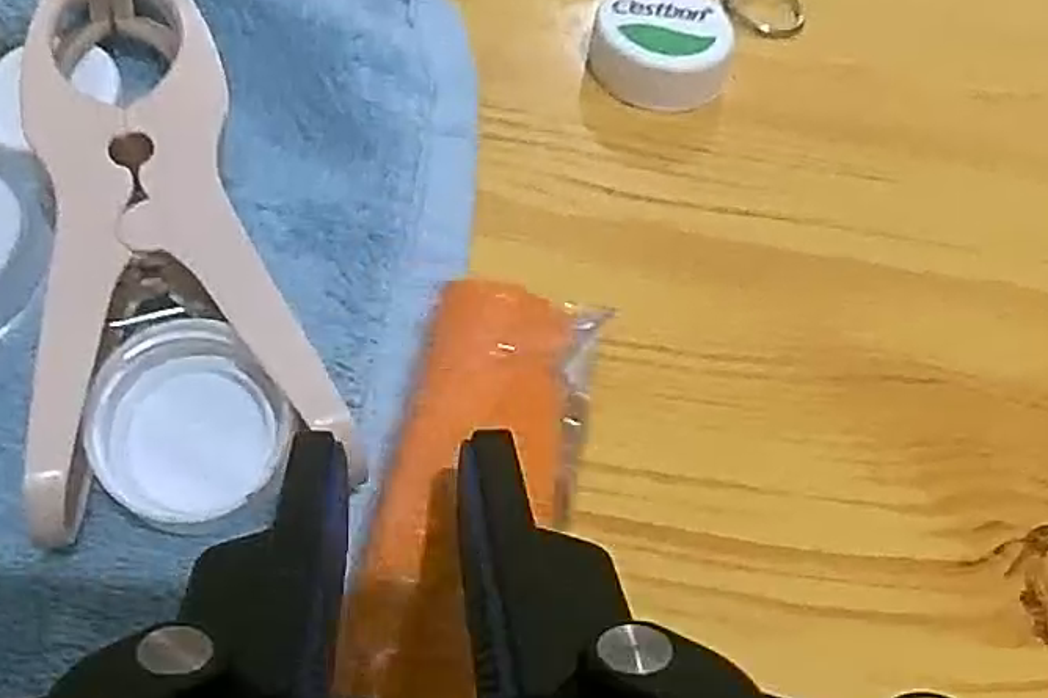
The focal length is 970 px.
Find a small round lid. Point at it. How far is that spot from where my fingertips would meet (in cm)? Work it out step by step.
Where the fingertips would meet: at (402, 482), depth ≈ 12.9 cm
Small round lid: at (187, 428), depth ≈ 13.9 cm
Ahead = object depth - fingertip depth = 13.9 - 12.9 = 1.0 cm
Right of the fingertips ≈ -3.2 cm
Down from the fingertips ≈ -0.5 cm
Total distance = sqrt(ahead^2 + right^2 + down^2) = sqrt(1.0^2 + (-3.2)^2 + (-0.5)^2) = 3.4 cm
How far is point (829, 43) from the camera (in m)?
0.218
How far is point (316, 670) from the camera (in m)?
0.081
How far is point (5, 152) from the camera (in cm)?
17.6
